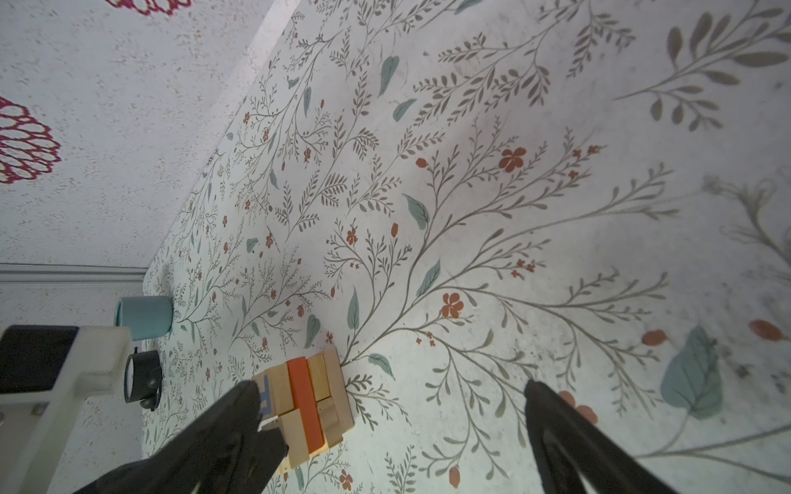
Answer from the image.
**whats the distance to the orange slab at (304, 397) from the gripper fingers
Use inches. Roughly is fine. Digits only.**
5

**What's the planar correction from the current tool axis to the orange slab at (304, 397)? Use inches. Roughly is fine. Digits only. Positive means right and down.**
[-2, 4]

